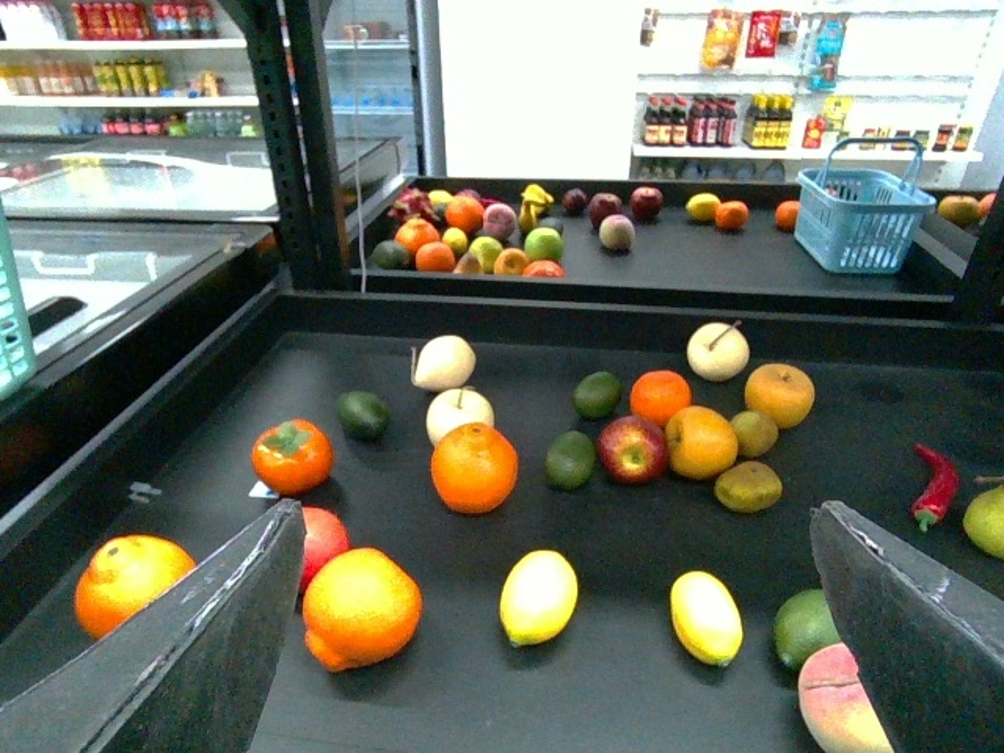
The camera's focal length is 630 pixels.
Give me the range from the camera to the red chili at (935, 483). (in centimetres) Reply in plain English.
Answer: The camera is separated from the red chili at (935, 483) by 76 cm.
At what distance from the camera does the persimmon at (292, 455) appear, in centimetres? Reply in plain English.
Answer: From the lens, the persimmon at (292, 455) is about 71 cm away.
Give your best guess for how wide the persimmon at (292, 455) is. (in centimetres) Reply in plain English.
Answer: To fit around the persimmon at (292, 455), the fingers should spread 9 cm.
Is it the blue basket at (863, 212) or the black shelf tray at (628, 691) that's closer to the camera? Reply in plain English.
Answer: Between the black shelf tray at (628, 691) and the blue basket at (863, 212), the nearer to the camera turns out to be the black shelf tray.
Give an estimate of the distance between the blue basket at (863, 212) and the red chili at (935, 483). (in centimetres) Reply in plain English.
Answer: The distance of the blue basket at (863, 212) from the red chili at (935, 483) is about 94 cm.
